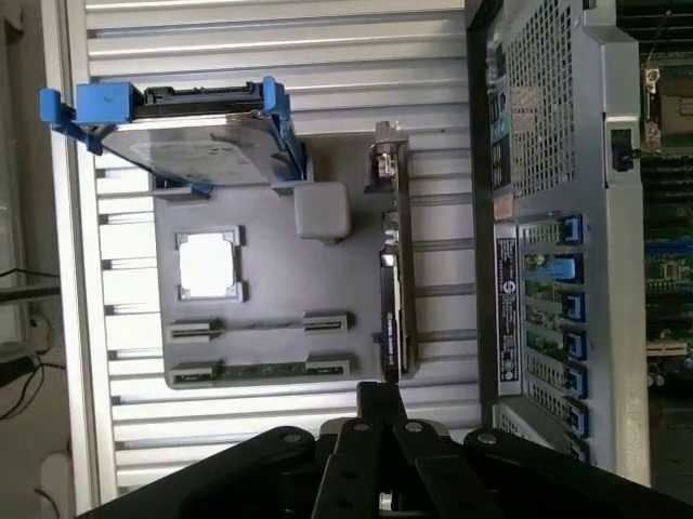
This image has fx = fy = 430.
Operator: What is the depth value of the surface at <280, 196>? Reply in plain English.
Robot: Relative to the camera, the surface at <280, 196> sits at a depth of 359 millimetres.
Operator: Calculate the distance from the surface at <313, 77> to the surface at <536, 427>. Reply in plain English.
Robot: The distance separating the surface at <313, 77> and the surface at <536, 427> is roughly 328 millimetres.
Operator: Say whether the surface at <313, 77> is located less than 700 millimetres from the camera that shot this.
Robot: yes
Operator: What is the Euclidean distance between the surface at <373, 345> and the surface at <280, 196>? Reply in plain English.
Robot: The surface at <373, 345> and the surface at <280, 196> sit about 147 millimetres from each other.
Operator: Estimate the distance that separates the surface at <638, 460> and the surface at <258, 36>. Reply in plain English.
Robot: Measured in 3D, the distance from the surface at <638, 460> to the surface at <258, 36> is 402 millimetres.
Operator: Estimate the camera's range to the surface at <536, 427>. Reply in plain English.
Robot: The distance between the camera and the surface at <536, 427> comes out to 290 millimetres.
Operator: is the surface at <258, 36> further away than 500 millimetres from cam
Robot: no
